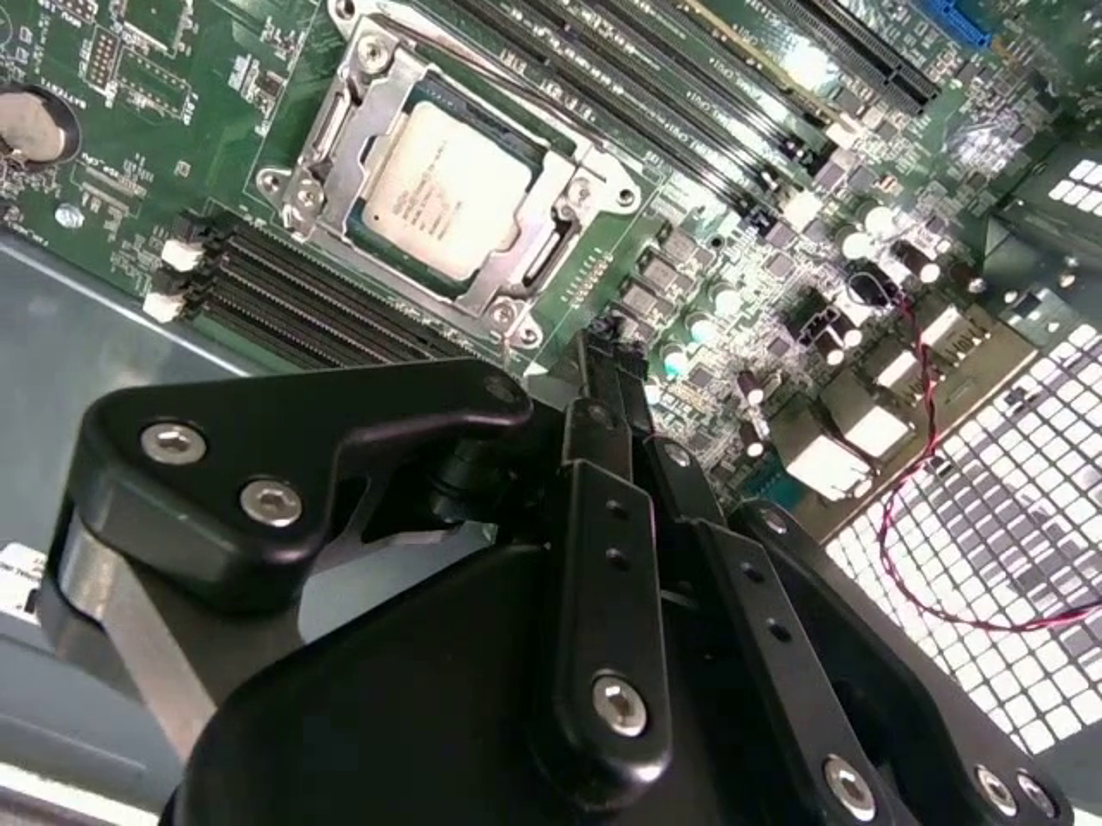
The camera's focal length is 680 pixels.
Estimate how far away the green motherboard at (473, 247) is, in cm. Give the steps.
Physical size ~ 30.3 cm
Edges: (49, 247), (982, 247)
Size in pixels = 982 - 49 = 933 px
Depth = focal length * physical size / size in pixels = 680 * 30.3 / 933 = 22.1 cm
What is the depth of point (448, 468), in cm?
10.6
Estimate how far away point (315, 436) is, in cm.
8.3
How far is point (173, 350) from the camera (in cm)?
22.7
